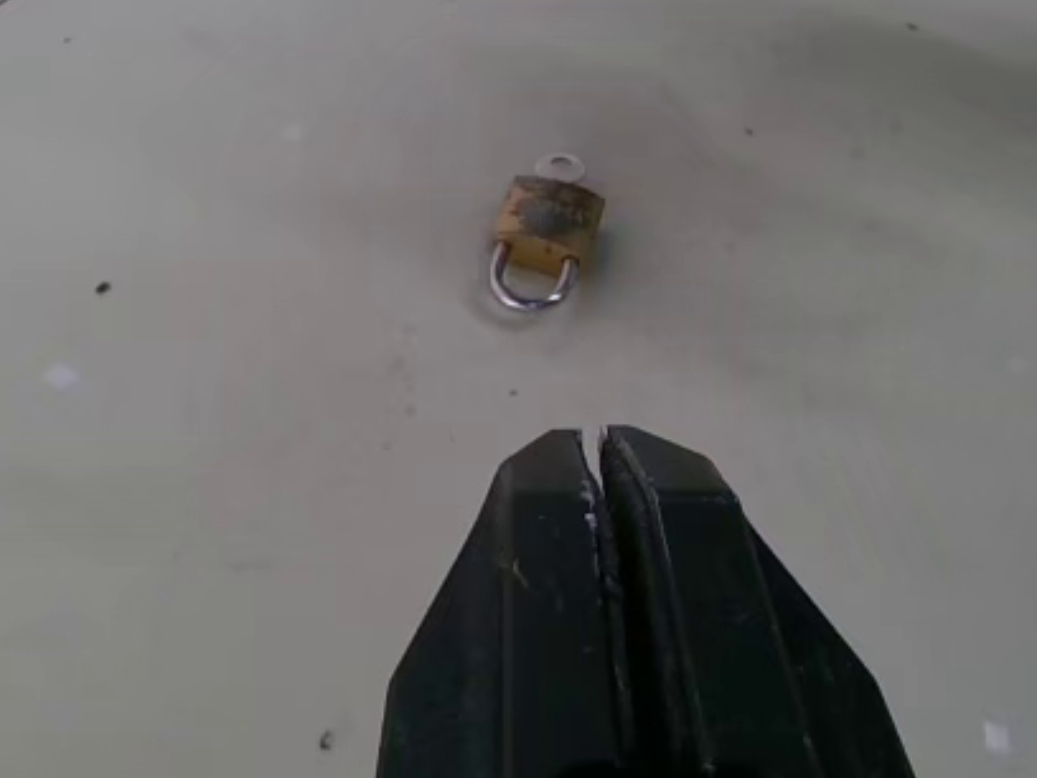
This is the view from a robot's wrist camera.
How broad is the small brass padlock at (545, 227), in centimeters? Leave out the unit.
2.2
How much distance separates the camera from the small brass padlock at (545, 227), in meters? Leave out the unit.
0.232
